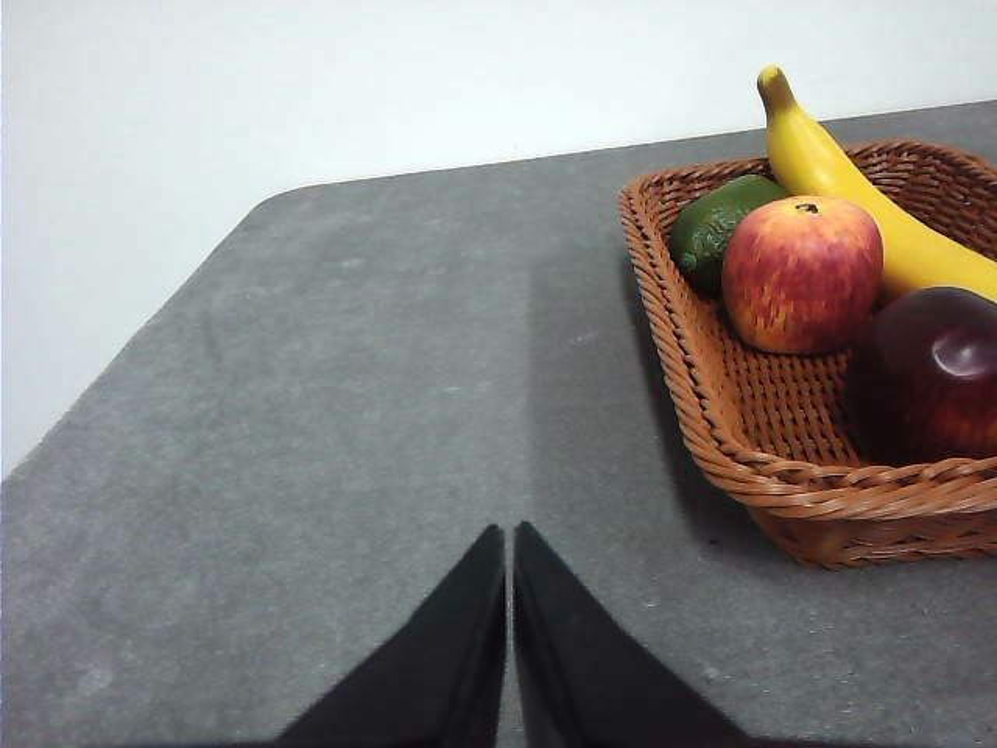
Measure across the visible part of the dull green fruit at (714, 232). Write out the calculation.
Physical size ≈ 6.9 cm
Edge pixels: (687, 275), (751, 175)
Size in the image = √((751 - 687)² + (275 - 175)²) = 119 px
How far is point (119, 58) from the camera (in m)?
0.666
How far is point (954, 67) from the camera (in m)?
0.659
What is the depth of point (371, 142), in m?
0.701
